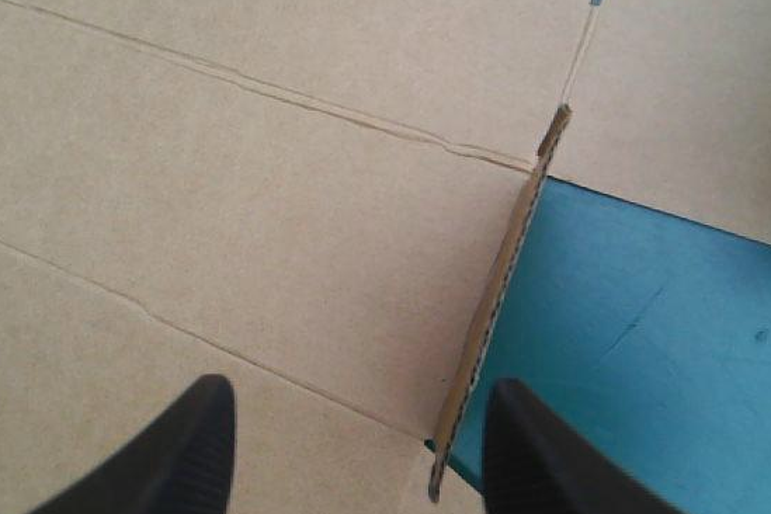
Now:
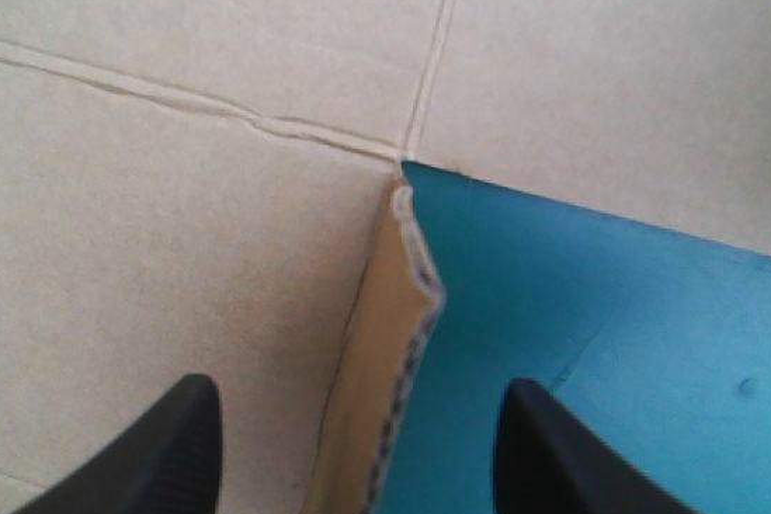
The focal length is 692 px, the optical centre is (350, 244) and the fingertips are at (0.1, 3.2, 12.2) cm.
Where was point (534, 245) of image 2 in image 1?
[617, 230]
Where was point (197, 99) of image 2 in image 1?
[413, 132]
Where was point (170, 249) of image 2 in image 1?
[383, 219]
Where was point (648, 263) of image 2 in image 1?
[692, 247]
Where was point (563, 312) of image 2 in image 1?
[636, 279]
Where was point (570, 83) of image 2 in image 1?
[642, 132]
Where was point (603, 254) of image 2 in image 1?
[662, 240]
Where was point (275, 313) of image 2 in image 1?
[443, 262]
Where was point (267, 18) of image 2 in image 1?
[461, 89]
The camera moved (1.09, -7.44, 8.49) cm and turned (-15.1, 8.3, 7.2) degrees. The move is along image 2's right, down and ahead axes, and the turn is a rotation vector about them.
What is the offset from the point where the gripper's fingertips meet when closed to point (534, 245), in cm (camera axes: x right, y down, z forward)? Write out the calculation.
Match in image 1: (617, 230)
Lens distortion: small
Without the rotation = (617, 230) rotated by (15.1, -8.3, -7.2) degrees = (501, 19)
Shift in y = 19 - 245 = -226 px
Pixels from centre = 19 - 244 = -225 px
Depth = (focal length * move down - pixels from centre * move ahead) / shift = (692 * (-7.44) - (-225) * 8.49) / (-226) = (-5148.48 - (-1910.25)) / (-226) = -3238.23 / (-226) = 14.3 cm
Right of the camera = (x - centre x) * depth / focal length = (534 - 350) * 14.3 / 692 = 3.8 cm
Down from the camera = (y - centre y) * depth / focal length = (245 - 244) * 14.3 / 692 = 0.0 cm
Offset = (right, down, depth) - fingertips = (3.8, 0.0, 14.3) - (0.1, 3.2, 12.2) = (3.7, -3.2, 2.1) cm
Between the fingers? no
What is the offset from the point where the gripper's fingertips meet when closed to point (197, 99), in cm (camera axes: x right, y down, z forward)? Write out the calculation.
Match in image 1: (413, 132)
Lens distortion: small
Without the rotation = (413, 132) rotated by (15.1, -8.3, -7.2) degrees = (285, -69)
Shift in y = -69 - 99 = -168 px
Pixels from centre = -69 - 244 = -313 px
Depth = (focal length * move down - pixels from centre * move ahead) / shift = (692 * (-7.44) - (-313) * 8.49) / (-168) = (-5148.48 - (-2657.37)) / (-168) = -2491.11 / (-168) = 14.8 cm
Right of the camera = (x - centre x) * depth / focal length = (197 - 350) * 14.8 / 692 = -3.3 cm
Down from the camera = (y - centre y) * depth / focal length = (99 - 244) * 14.8 / 692 = -3.1 cm
Offset = (right, down, depth) - fingertips = (-3.3, -3.1, 14.8) - (0.1, 3.2, 12.2) = (-3.4, -6.3, 2.6) cm
Between the fingers? no
